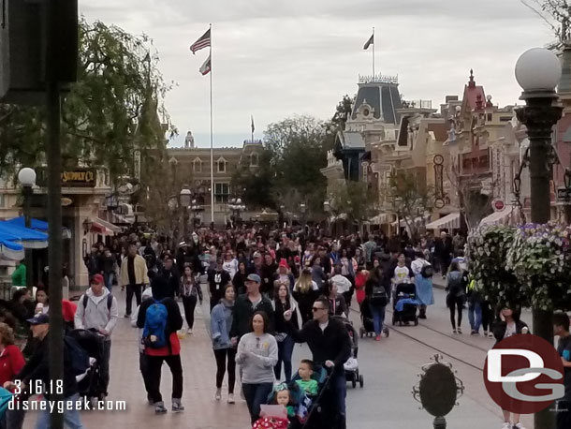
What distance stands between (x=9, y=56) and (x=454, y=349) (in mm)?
17632

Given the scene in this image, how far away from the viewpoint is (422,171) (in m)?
74.3

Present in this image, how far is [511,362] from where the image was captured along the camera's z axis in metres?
7.79

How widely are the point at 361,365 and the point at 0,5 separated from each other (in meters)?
15.2

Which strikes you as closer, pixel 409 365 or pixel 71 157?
pixel 409 365

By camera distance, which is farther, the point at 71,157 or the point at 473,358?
the point at 71,157

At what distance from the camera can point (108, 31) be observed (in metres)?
28.0

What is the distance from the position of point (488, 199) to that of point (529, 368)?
5117cm

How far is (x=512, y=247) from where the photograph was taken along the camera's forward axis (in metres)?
7.82

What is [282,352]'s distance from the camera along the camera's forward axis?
656 inches

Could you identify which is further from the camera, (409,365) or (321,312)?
(409,365)

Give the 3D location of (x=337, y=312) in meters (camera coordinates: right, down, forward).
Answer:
(0.81, 1.53, 18.80)

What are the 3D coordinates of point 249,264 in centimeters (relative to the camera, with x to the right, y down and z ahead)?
(-86, 119, 2855)

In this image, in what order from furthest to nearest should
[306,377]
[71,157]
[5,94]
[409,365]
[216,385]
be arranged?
1. [71,157]
2. [409,365]
3. [216,385]
4. [306,377]
5. [5,94]

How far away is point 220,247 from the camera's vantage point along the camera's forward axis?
4325cm

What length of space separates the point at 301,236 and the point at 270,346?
48.3 m

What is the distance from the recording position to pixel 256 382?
41.9 feet

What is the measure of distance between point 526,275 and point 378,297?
15557 millimetres

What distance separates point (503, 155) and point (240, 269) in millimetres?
32380

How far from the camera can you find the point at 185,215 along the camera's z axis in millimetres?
65625

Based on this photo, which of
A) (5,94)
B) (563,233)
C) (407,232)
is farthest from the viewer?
(407,232)

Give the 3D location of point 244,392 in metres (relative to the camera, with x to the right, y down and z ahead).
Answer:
(-0.44, 1.92, 12.96)

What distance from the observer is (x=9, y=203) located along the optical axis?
45.6 m
